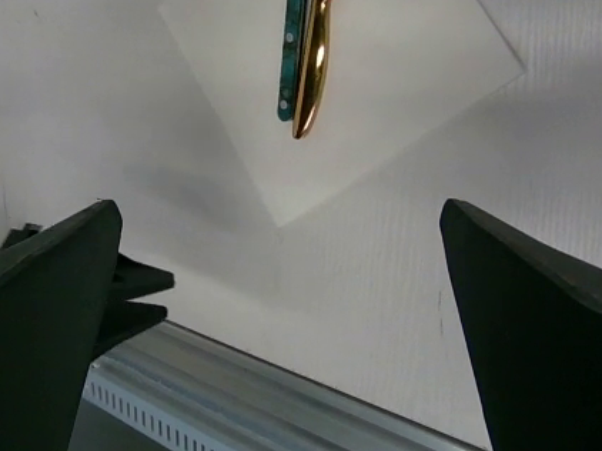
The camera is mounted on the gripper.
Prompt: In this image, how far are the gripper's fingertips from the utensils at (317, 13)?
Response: 23.5 centimetres

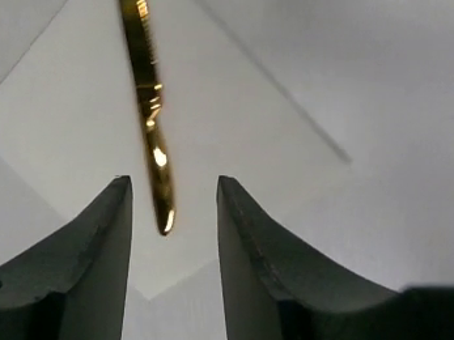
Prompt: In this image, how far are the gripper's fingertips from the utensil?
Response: 18.9 centimetres

